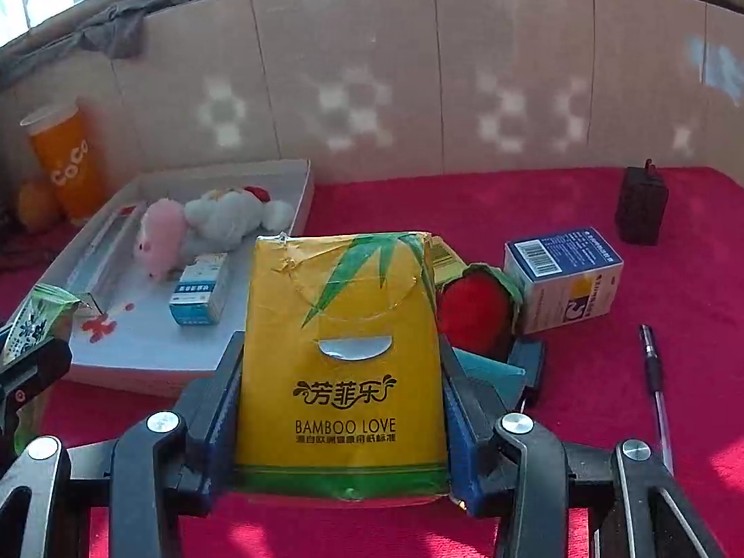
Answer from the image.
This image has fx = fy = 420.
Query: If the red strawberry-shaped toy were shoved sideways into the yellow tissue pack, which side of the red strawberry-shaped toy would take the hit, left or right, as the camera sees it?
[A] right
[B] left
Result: B
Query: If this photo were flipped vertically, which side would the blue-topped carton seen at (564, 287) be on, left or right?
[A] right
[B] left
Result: A
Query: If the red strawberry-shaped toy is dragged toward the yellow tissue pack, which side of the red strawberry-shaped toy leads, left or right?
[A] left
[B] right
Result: A
